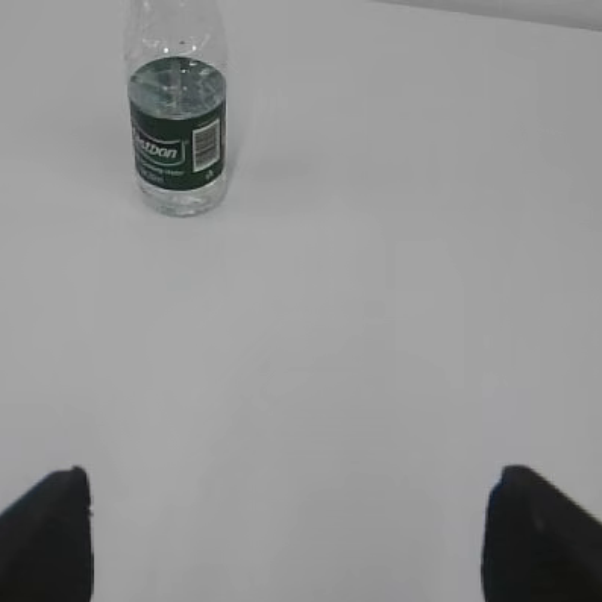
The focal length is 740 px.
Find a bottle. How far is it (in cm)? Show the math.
Position in the image: (176, 119)
Edge pixels: (129, 109), (226, 105)
Apparent size = √((226 - 129)² + (109 - 105)²) = 97 px
Physical size ≈ 5.7 cm
Depth = focal length × physical size / apparent size = 740 × 5.7 / 97 = 43.5 cm
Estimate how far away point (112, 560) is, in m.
0.346
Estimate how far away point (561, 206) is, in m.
0.524
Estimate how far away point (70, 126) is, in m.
0.541
